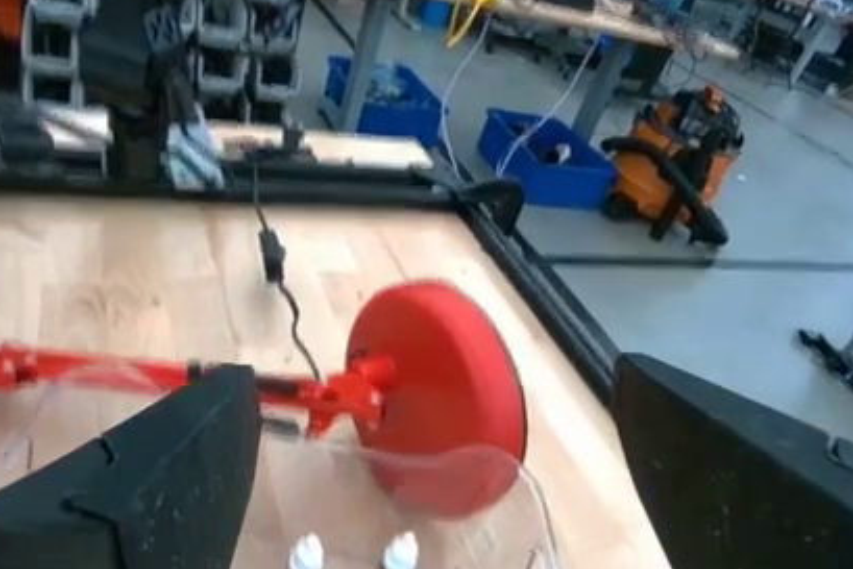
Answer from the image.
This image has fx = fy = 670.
Along the gripper's own up/down axis, how far is the white cap at 401,553 from the gripper's pointing line?
a. 233 mm down
b. 233 mm up
a.
Measured only along the gripper's pointing direction, how far away from the fingertips is the white cap at 401,553?
a. 337 mm
b. 559 mm
c. 204 mm
d. 926 mm
c.
